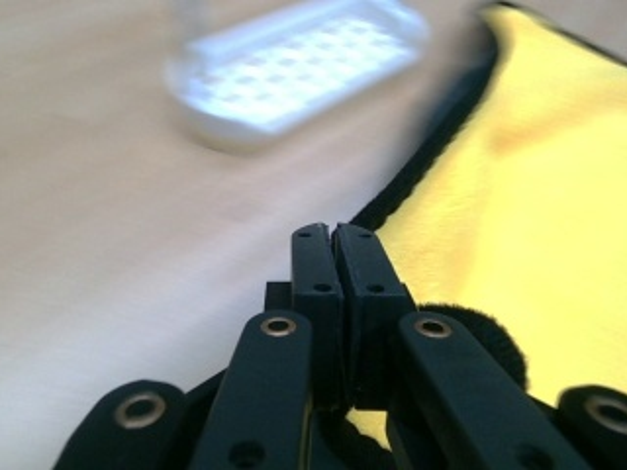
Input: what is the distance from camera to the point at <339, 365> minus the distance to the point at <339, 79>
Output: Close to -17.5 cm.
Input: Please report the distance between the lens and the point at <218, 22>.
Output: Estimated at 29.7 cm.
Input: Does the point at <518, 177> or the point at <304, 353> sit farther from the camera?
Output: It would be the point at <518, 177>.
